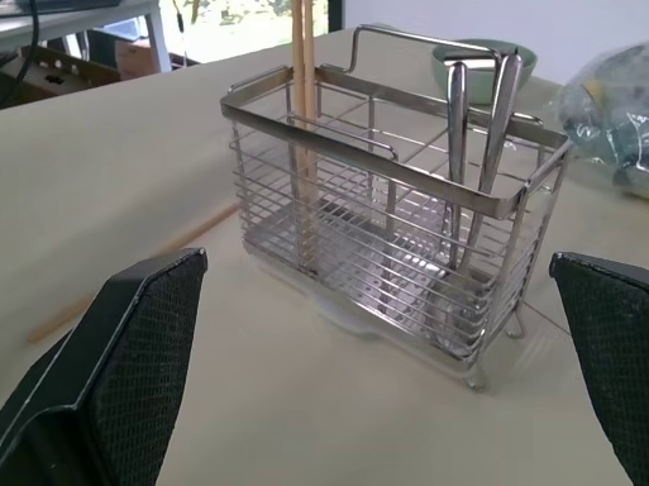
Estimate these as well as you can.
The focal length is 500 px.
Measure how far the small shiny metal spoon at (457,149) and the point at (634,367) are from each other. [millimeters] about 221 mm
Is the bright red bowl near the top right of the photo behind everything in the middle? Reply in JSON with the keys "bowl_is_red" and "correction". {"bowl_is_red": false, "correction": "The bowl near the top right is green, not red. It is behind the things in the middle."}
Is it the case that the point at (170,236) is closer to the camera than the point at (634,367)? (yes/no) no
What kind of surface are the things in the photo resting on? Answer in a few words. A plain, light-coloured tabletop
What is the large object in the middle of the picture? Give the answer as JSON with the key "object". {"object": "metal wire basket"}
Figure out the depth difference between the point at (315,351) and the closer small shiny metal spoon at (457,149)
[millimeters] about 48 mm
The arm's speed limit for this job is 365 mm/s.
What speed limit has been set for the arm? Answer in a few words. 365 mm/s
